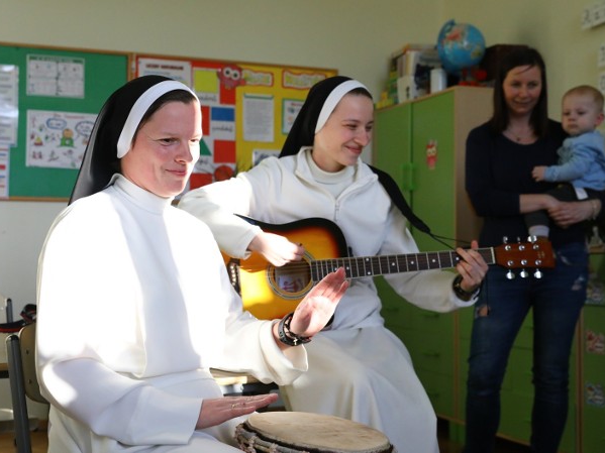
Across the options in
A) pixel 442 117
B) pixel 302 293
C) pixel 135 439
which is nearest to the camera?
pixel 135 439

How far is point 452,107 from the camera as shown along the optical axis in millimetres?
5259

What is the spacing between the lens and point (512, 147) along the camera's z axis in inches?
147

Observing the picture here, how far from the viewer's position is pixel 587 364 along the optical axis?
4272 mm

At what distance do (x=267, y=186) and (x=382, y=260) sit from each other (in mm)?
496

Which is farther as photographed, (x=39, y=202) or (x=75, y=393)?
(x=39, y=202)

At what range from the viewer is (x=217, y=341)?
2168 mm

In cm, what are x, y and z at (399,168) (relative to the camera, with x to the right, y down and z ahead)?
(63, -37, 593)

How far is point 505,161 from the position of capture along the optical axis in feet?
12.2

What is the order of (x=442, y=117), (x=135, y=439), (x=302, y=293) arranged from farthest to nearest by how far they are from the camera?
(x=442, y=117) → (x=302, y=293) → (x=135, y=439)

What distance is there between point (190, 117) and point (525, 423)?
3193 millimetres

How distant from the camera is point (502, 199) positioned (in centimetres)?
361

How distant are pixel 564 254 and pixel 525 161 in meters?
0.41

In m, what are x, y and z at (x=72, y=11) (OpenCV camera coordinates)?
(-1.48, -1.38, 5.85)

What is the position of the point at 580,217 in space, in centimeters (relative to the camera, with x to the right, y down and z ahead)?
(109, -4, 359)

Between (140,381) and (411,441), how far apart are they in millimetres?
1186

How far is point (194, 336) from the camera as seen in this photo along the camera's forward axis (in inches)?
81.9

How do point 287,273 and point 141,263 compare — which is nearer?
point 141,263

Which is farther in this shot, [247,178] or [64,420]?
[247,178]

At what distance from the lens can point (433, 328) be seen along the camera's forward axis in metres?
5.50

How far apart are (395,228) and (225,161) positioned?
10.0 feet

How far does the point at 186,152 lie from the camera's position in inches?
83.1

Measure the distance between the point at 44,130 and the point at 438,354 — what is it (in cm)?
281
